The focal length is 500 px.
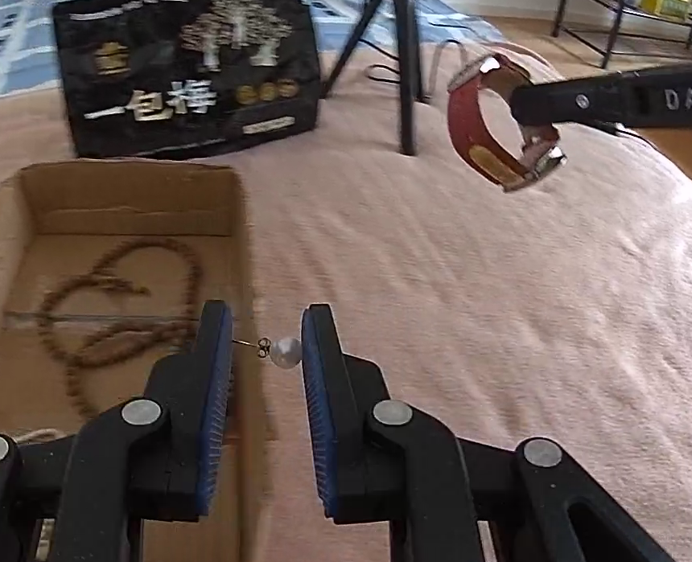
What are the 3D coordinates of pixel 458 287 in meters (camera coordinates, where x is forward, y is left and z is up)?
(0.354, -0.081, -0.006)

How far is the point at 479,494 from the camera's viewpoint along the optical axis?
72 millimetres

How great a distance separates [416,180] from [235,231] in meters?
0.183

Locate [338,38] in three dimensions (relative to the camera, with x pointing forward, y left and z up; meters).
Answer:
(0.682, 0.003, 0.360)

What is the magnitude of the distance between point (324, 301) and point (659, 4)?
233.2cm

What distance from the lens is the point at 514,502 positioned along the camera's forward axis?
7.1 cm

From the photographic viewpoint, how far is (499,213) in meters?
0.417

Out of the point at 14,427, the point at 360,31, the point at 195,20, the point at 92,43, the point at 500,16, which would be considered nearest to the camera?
the point at 14,427

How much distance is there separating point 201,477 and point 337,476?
2.1 centimetres

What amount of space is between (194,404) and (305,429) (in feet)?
0.639

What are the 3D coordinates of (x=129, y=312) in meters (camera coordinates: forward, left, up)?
(0.288, 0.133, -0.023)

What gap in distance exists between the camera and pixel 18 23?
656 millimetres

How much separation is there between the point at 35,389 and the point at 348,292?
0.686 feet

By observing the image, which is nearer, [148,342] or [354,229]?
[148,342]

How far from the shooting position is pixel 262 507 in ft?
0.575

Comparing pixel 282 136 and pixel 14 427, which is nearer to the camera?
pixel 14 427

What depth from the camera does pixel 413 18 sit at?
421mm

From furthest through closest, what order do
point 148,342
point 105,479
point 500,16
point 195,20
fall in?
point 500,16 → point 195,20 → point 148,342 → point 105,479

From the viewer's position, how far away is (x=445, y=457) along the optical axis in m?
0.073

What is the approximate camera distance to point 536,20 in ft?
6.522

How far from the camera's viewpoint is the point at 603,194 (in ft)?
1.513

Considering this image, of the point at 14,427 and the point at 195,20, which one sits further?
the point at 195,20

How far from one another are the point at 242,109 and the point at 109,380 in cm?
26.6
